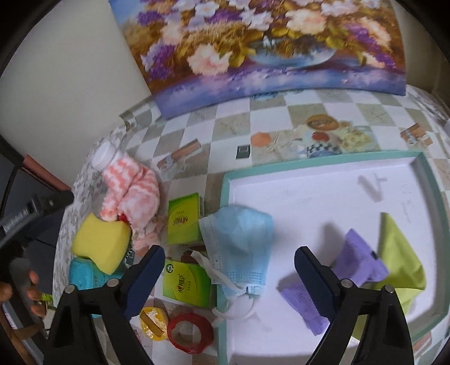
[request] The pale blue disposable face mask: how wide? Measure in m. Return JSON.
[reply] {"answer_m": 0.061}
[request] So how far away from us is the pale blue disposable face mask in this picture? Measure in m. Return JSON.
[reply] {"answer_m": 0.159}
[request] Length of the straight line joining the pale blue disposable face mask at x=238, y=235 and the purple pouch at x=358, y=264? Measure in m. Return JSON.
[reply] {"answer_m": 0.115}
